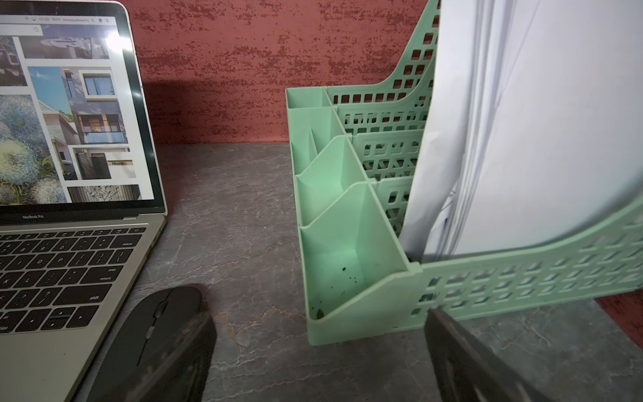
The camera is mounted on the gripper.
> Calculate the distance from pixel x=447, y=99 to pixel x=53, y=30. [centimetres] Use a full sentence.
A string stretched from pixel x=447, y=99 to pixel x=53, y=30 would measure 36.0 cm.
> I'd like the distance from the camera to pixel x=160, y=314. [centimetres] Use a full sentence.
In camera coordinates, pixel x=160, y=314 has a depth of 18.8 cm.
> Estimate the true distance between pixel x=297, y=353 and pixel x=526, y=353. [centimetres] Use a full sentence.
As the crow flies, pixel x=297, y=353 to pixel x=526, y=353 is 18.0 cm.
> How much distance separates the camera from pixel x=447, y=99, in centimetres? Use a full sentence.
Looking through the camera, pixel x=447, y=99 is about 12.8 cm away.
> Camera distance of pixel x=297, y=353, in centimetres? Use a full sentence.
Relative to the camera, pixel x=297, y=353 sits at a depth of 17.7 cm.
